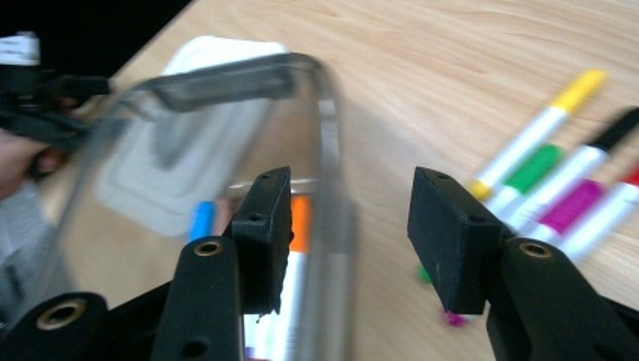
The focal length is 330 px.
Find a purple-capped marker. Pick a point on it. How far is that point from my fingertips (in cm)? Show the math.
Where the fingertips would meet: at (344, 205), depth ≈ 11.2 cm
Purple-capped marker: at (546, 230), depth ≈ 21.1 cm
Ahead = object depth - fingertip depth = 21.1 - 11.2 = 9.9 cm
Right of the fingertips ≈ 13.9 cm
Down from the fingertips ≈ 2.4 cm
Distance = sqrt(ahead^2 + right^2 + down^2) = sqrt(9.9^2 + 13.9^2 + 2.4^2) = 17.2 cm
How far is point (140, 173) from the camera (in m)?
0.354
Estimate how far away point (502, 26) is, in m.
0.301
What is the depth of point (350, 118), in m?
0.311
